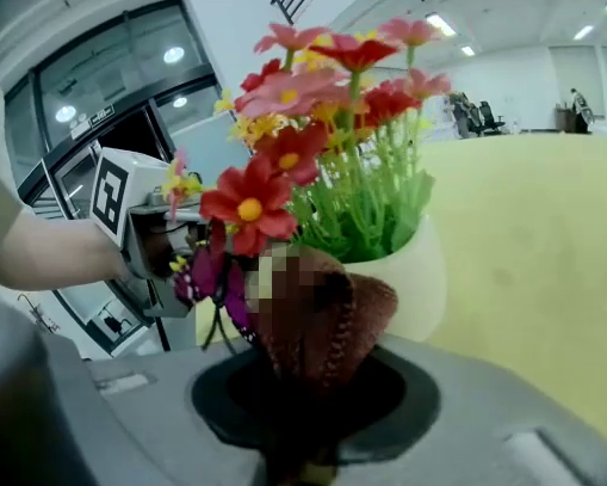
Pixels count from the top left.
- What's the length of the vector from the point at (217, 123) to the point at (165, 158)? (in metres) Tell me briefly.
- Roughly 0.86 m.
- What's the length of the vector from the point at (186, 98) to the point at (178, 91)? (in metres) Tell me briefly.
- Roughly 0.16 m.
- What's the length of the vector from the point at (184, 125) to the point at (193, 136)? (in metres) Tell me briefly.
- Roughly 0.24 m.
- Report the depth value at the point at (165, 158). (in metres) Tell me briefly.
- Roughly 1.92 m from the viewpoint.
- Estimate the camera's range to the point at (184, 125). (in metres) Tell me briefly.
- Close to 2.01 m.
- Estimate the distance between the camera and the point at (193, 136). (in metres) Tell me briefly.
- Its depth is about 2.07 m.
